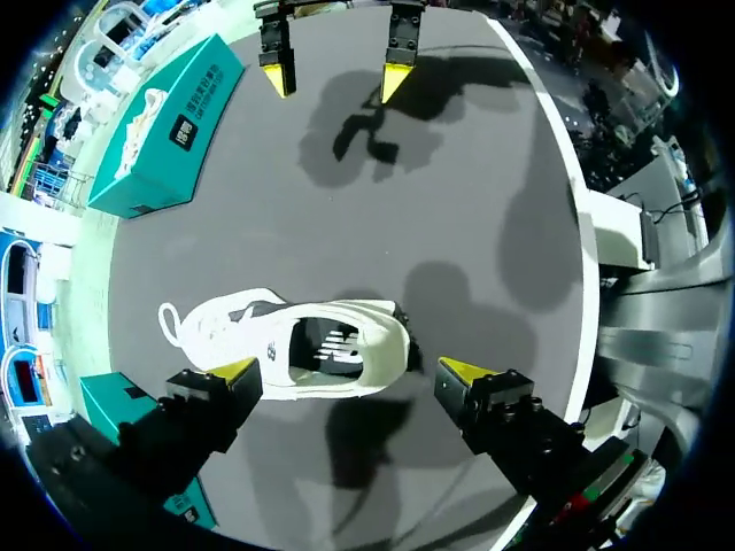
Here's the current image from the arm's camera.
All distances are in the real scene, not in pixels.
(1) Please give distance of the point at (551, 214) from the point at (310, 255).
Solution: 32.5 centimeters
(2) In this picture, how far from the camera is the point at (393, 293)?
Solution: 26.7 centimeters
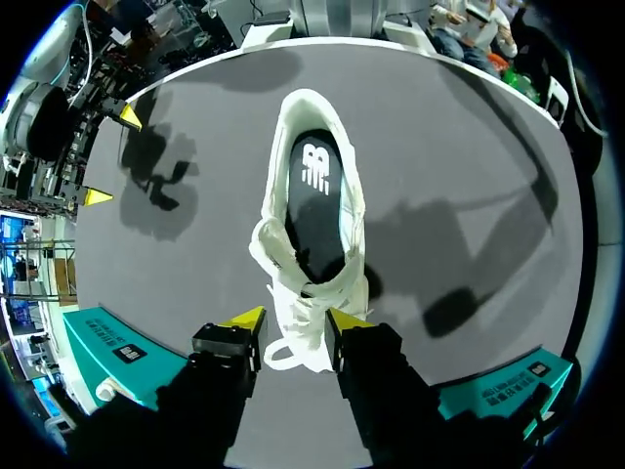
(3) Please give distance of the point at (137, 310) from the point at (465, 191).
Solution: 62.0 centimeters
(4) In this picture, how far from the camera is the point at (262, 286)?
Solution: 26.2 centimeters
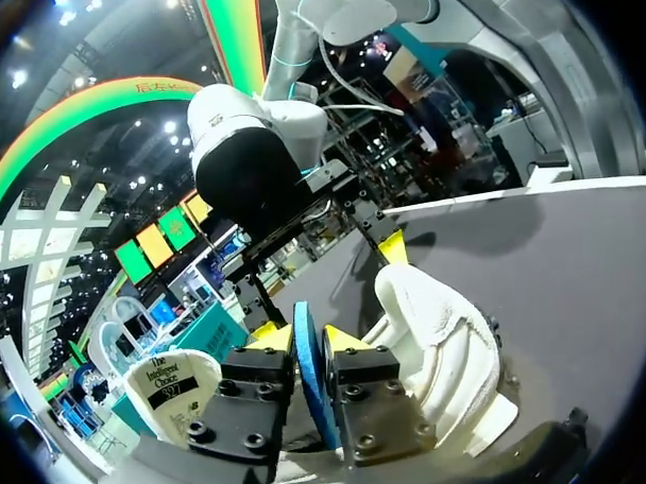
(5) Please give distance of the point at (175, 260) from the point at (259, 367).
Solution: 699.0 centimeters
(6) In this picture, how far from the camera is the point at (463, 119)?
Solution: 157.6 centimeters
